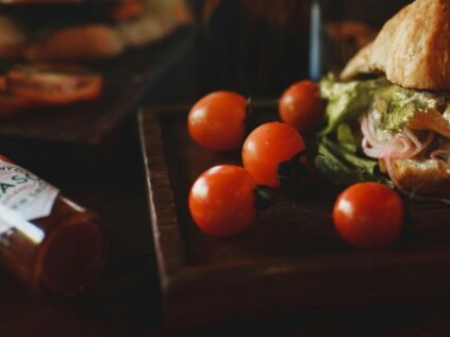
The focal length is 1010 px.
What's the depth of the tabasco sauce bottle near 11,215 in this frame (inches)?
17.0 in

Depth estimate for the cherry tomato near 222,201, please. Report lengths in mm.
441 mm

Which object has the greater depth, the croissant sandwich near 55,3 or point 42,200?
the croissant sandwich near 55,3

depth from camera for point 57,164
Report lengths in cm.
55.1 cm

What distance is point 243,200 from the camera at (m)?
0.444 m

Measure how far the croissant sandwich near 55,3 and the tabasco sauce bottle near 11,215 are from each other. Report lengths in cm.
31.8 cm

